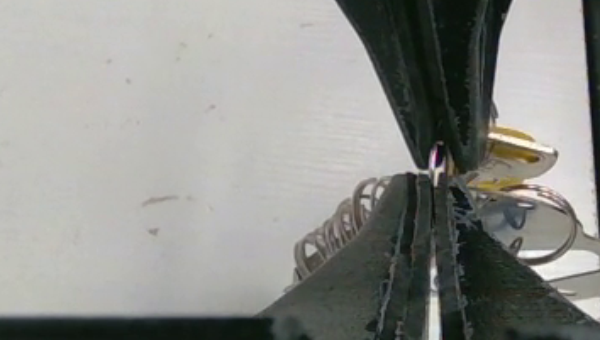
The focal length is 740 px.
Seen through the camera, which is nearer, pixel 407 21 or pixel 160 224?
pixel 407 21

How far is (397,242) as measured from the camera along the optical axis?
104 mm

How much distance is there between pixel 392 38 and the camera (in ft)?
0.409

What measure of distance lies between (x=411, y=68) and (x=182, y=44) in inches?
12.34

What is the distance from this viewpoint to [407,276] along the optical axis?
0.303ft

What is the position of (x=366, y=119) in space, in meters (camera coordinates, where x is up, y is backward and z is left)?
(0.028, -0.409, -0.038)

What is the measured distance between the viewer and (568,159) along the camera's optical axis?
397mm

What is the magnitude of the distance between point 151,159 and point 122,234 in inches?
1.59

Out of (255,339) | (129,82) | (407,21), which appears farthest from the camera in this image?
(129,82)

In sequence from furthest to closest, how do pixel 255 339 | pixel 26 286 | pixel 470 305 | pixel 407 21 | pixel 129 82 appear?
1. pixel 129 82
2. pixel 26 286
3. pixel 407 21
4. pixel 470 305
5. pixel 255 339

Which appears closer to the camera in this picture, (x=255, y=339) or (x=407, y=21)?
(x=255, y=339)

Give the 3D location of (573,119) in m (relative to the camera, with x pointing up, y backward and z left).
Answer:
(0.029, -0.405, -0.157)

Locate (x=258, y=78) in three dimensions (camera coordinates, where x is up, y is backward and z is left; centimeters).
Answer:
(5.1, -41.9, 2.2)

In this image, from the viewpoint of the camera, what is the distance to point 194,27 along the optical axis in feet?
1.410

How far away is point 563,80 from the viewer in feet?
1.355

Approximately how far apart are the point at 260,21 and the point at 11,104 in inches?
5.38

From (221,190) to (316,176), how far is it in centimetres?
4.9

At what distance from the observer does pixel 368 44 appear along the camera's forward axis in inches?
5.03

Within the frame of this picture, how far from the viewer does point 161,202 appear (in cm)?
39.7

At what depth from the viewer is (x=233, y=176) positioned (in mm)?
401

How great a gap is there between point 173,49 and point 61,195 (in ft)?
0.315

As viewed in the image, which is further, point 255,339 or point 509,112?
point 509,112
